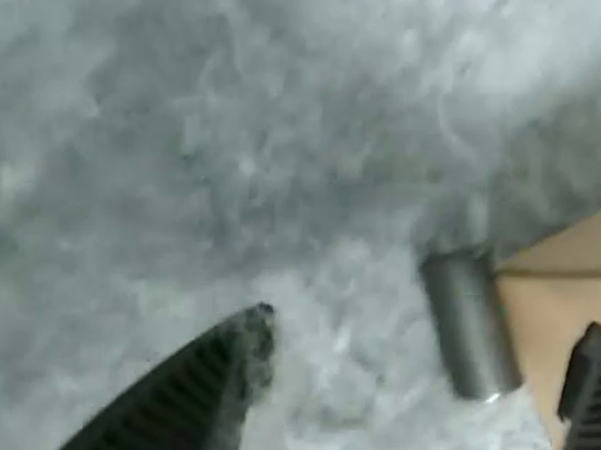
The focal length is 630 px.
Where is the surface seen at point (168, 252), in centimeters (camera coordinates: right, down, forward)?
(-3.1, 0.6, 15.2)

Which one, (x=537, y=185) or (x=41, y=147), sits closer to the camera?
(x=41, y=147)

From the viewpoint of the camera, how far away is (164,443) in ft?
0.30

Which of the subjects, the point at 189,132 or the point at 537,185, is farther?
the point at 537,185

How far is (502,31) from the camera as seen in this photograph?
0.17m

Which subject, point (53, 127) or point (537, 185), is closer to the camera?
point (53, 127)

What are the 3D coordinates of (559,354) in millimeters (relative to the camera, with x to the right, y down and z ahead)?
(62, 31, 149)

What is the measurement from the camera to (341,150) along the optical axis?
16.2 cm

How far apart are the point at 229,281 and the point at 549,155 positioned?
9.7cm

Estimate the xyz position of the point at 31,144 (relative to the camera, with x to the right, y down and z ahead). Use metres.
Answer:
(-0.061, -0.018, 0.146)

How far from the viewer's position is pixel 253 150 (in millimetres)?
157

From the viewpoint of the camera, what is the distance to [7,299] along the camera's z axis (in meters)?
0.14

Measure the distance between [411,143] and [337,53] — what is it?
1.21 inches

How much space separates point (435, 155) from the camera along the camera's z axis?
0.553 feet

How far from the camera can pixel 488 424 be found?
0.550 ft

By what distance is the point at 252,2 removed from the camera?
159 millimetres

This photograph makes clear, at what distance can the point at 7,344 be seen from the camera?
14.3 cm

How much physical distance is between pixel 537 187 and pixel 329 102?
0.06 metres

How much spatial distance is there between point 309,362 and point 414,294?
0.03 metres

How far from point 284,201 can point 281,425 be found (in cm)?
5.5

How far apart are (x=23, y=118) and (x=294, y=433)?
0.10 meters
